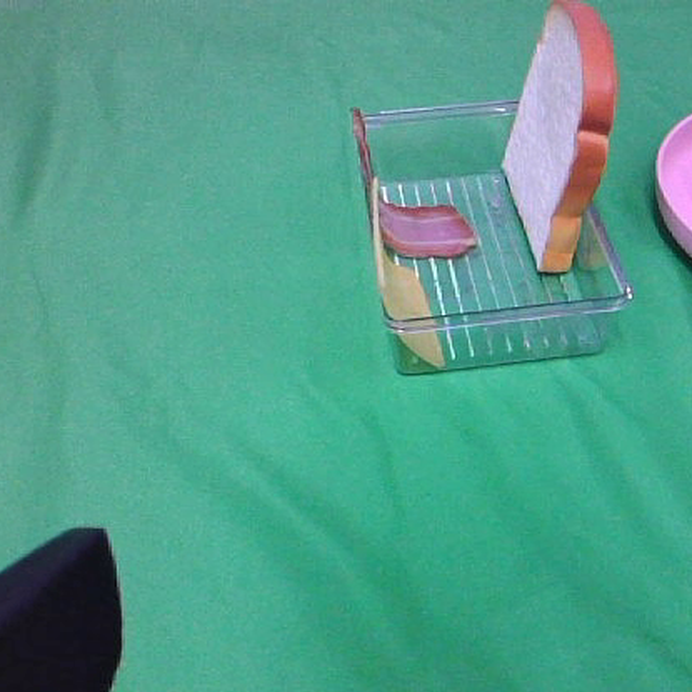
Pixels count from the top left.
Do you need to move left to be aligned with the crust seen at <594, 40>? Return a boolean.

false

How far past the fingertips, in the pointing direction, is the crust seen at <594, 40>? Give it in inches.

Still 14.3 in.

